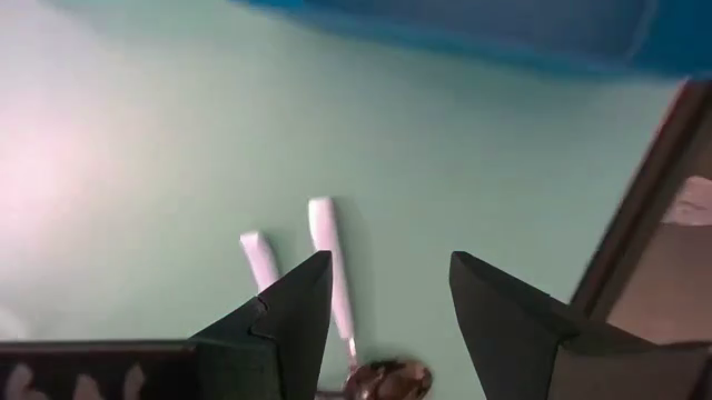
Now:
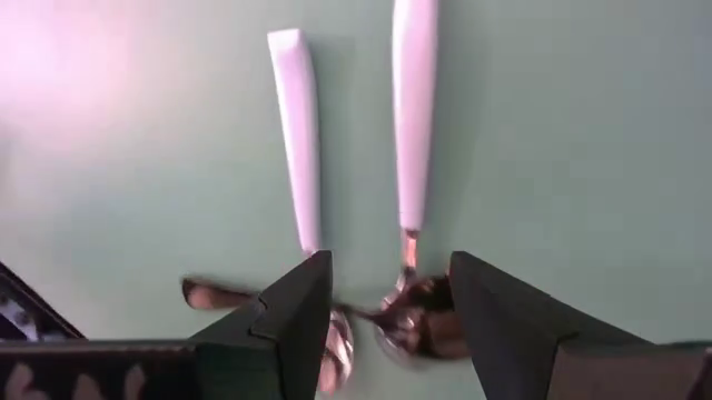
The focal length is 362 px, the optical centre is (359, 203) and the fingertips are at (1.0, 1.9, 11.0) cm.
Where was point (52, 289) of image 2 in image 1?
out of view
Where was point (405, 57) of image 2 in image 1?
[320, 239]
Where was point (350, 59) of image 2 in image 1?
[292, 241]
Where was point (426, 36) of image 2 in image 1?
[329, 227]
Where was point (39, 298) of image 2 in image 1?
out of view
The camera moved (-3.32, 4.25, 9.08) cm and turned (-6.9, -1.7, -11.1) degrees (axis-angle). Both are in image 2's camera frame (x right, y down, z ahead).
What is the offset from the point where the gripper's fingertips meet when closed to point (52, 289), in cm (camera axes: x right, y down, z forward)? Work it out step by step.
Match in image 1: out of view, so can't triangulate
Depth: about 22.1 cm
Right of the camera: about -19.0 cm
Down from the camera: about 5.3 cm
From the fingertips = (right, down, depth) - fingertips = (-19.0, 5.3, 22.1) - (1.0, 1.9, 11.0) = (-20.0, 3.4, 11.1) cm
Would closing now pinch that exact spot? no
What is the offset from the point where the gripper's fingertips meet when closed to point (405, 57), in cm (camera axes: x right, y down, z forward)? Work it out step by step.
Match in image 1: (320, 239)
Lens distortion: small
Corrected for the turn = (320, 239) rotated by (6.9, 1.7, 11.1) degrees = (329, 188)
Disparity in y = 188 - 57 = 131 px
Pixels from centre = 188 - 203 = -15 px
Depth = (focal length * move down - pixels from centre * move ahead) / disparity = (362 * 4.25 - (-15) * 9.08) / 131 = (1538.5 - (-136.2)) / 131 = 1674.7 / 131 = 12.8 cm
Right of the camera = (x - centre x) * depth / focal length = (405 - 359) * 12.8 / 362 = 1.6 cm
Down from the camera = (y - centre y) * depth / focal length = (57 - 203) * 12.8 / 362 = -5.2 cm
From the fingertips = (right, down, depth) - fingertips = (1.6, -5.2, 12.8) - (1.0, 1.9, 11.0) = (0.6, -7.1, 1.8) cm
Would closing now pinch that exact spot? no
